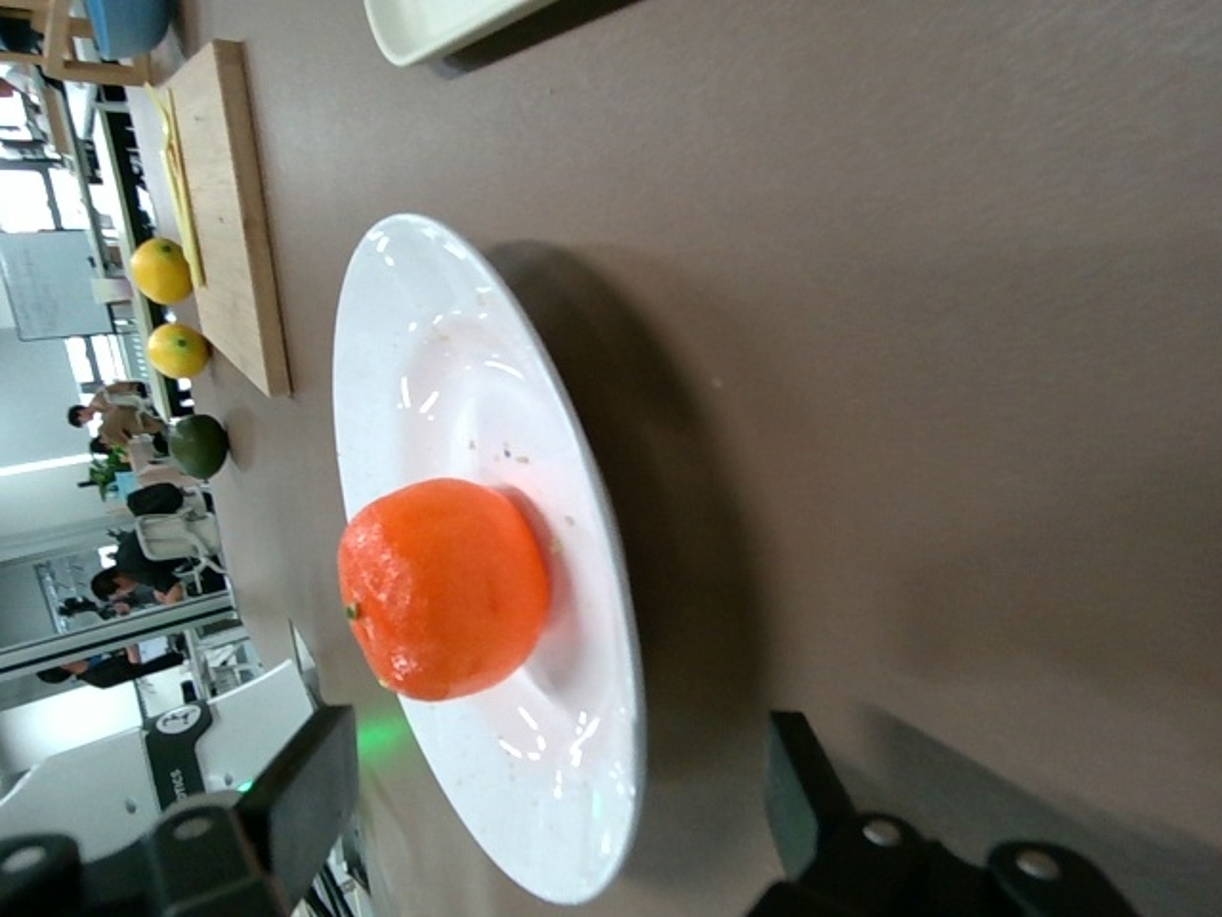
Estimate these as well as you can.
Quick check: width of the fruit near (443, 572)? -> 6.2 cm.
Tell me the distance from the viewpoint to the fruit near (443, 572). -> 21.8 cm.
